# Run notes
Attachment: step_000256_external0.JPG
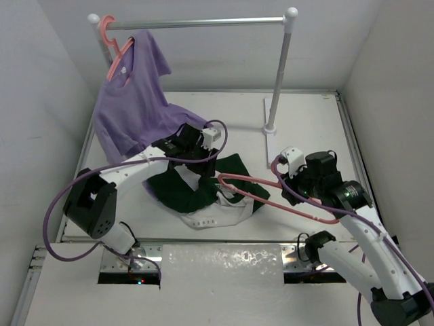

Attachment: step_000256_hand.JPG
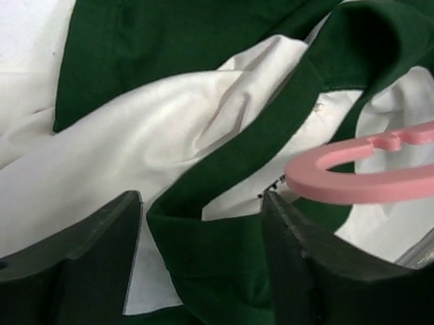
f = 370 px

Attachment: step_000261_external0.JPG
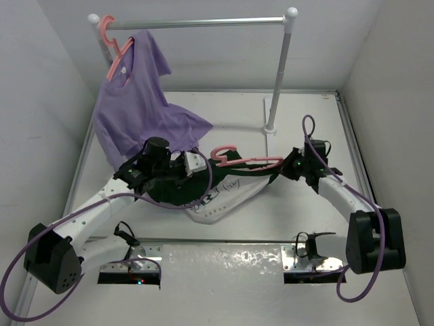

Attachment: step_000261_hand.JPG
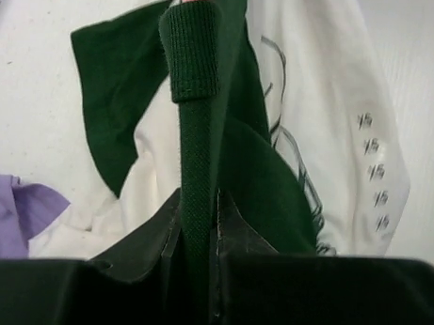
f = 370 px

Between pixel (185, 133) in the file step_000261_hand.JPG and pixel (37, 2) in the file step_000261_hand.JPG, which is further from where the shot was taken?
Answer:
pixel (37, 2) in the file step_000261_hand.JPG
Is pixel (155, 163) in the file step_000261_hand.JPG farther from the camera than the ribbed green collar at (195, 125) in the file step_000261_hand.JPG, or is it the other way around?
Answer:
pixel (155, 163) in the file step_000261_hand.JPG
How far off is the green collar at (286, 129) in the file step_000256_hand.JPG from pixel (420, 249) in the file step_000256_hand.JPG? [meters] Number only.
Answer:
0.218
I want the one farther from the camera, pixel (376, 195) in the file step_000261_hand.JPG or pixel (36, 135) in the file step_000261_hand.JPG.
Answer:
pixel (36, 135) in the file step_000261_hand.JPG
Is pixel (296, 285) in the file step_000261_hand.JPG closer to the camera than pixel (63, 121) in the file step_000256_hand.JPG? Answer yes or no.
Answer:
Yes.
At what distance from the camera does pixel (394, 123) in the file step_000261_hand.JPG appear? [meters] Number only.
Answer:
0.287
